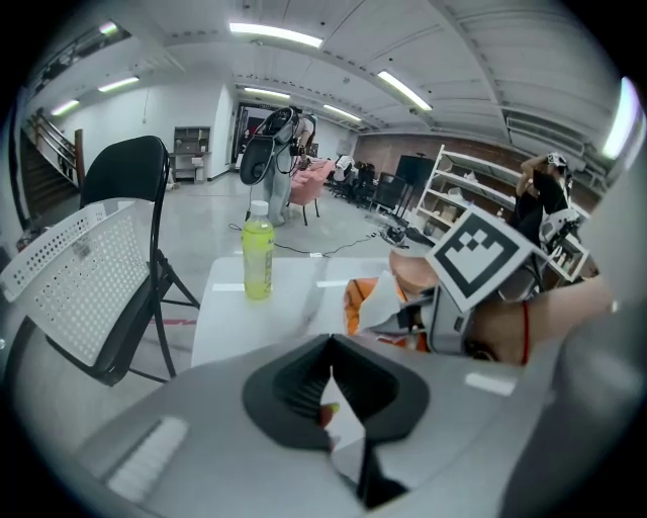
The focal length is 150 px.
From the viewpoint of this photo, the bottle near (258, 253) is 0.26 m away.
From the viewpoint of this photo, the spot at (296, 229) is 1.75 m away.
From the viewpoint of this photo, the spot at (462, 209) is 2.37 m away.
